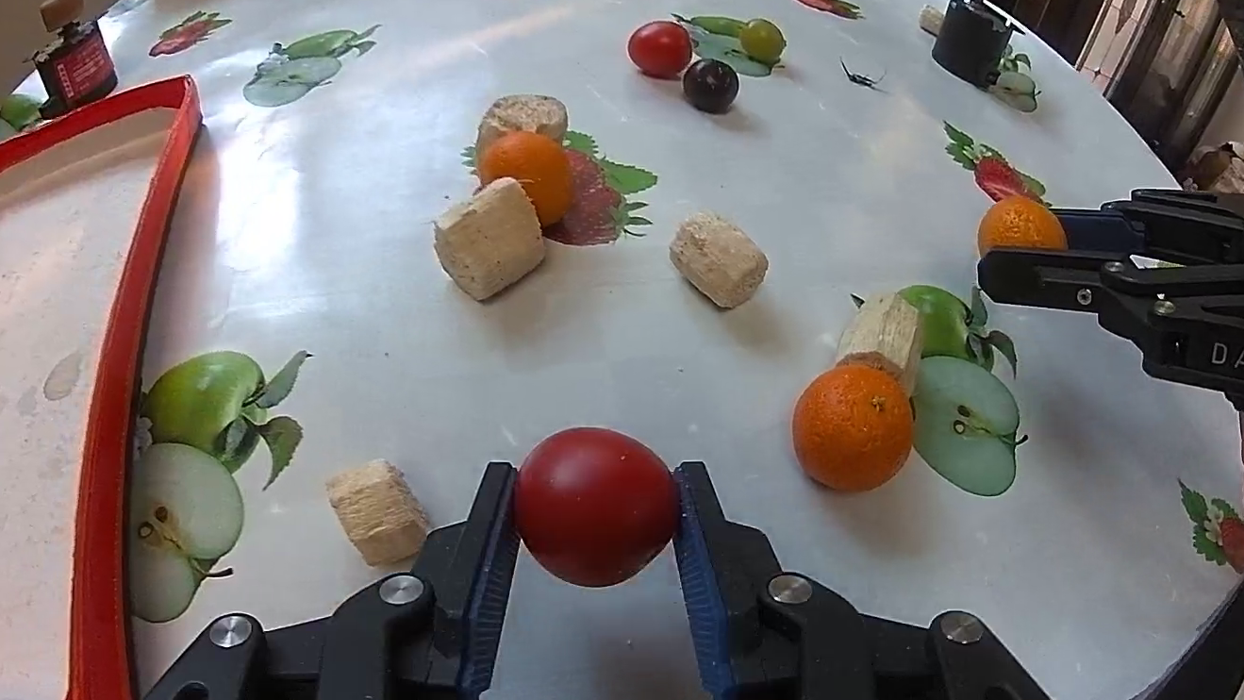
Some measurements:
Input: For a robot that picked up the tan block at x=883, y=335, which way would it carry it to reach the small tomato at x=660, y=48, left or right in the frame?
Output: left
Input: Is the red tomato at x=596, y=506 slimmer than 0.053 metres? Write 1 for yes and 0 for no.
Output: 1
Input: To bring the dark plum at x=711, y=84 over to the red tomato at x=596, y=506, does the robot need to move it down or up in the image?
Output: down
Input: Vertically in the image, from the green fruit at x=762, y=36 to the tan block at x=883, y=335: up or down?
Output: down
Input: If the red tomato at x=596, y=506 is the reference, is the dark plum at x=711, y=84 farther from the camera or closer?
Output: farther
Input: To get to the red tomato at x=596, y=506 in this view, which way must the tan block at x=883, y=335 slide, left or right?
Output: left
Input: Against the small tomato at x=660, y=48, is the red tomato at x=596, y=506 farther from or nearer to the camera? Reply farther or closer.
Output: closer
